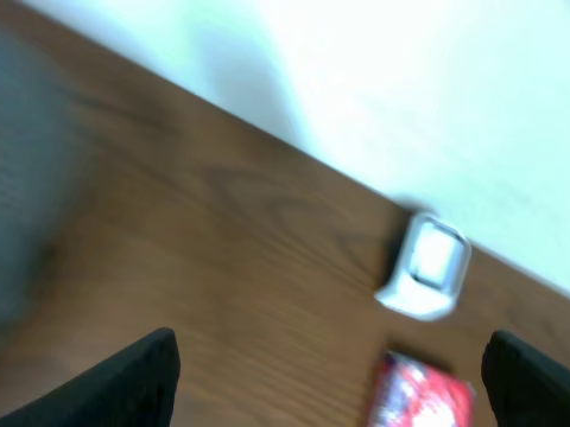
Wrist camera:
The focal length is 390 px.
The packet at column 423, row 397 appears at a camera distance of 449mm.
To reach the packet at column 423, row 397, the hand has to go right.
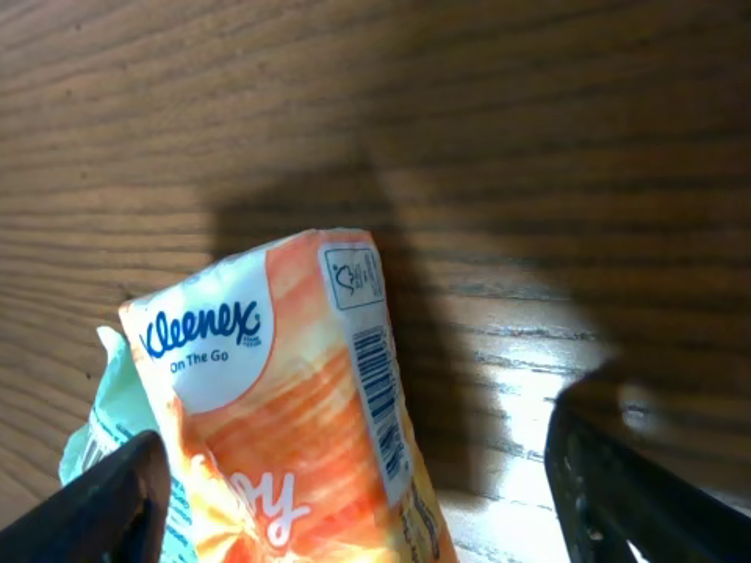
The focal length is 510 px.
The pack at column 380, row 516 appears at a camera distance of 80mm.
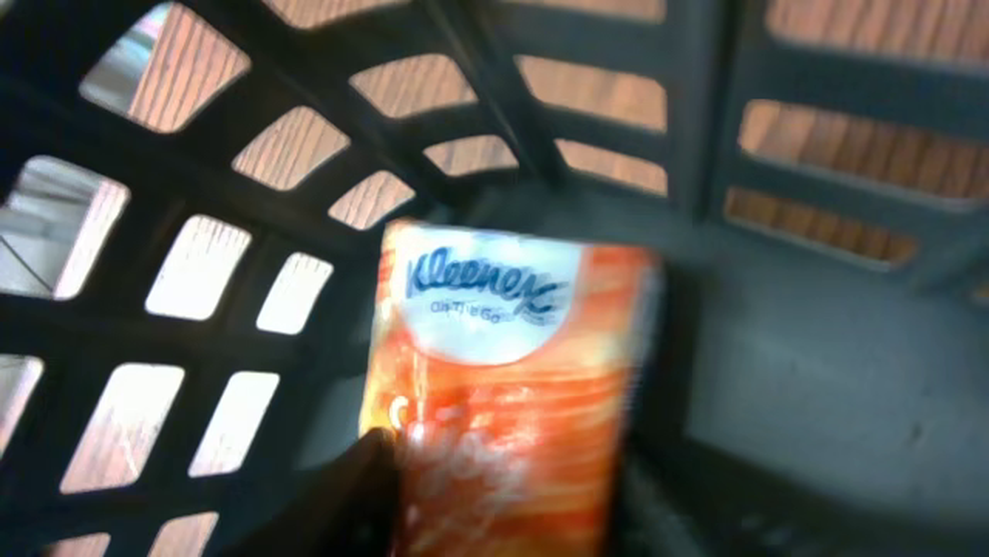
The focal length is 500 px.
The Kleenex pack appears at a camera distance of 81mm.
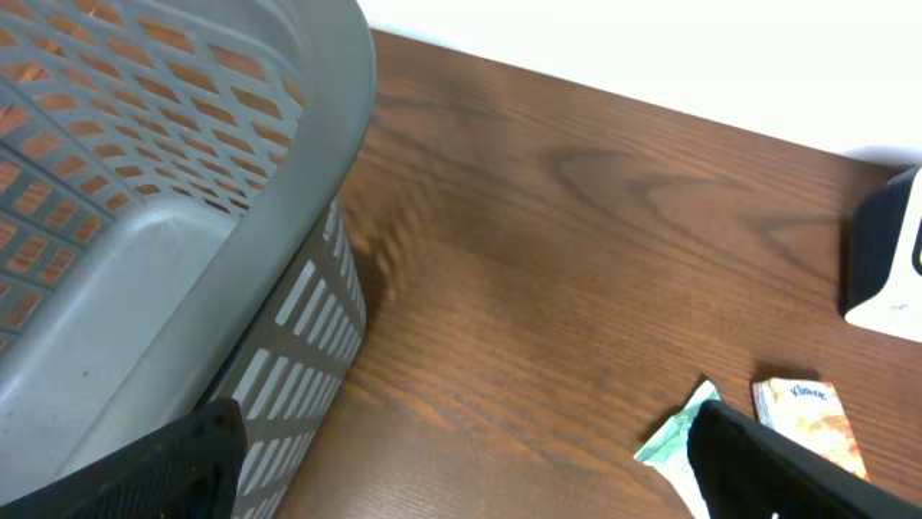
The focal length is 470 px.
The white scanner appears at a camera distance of 355mm.
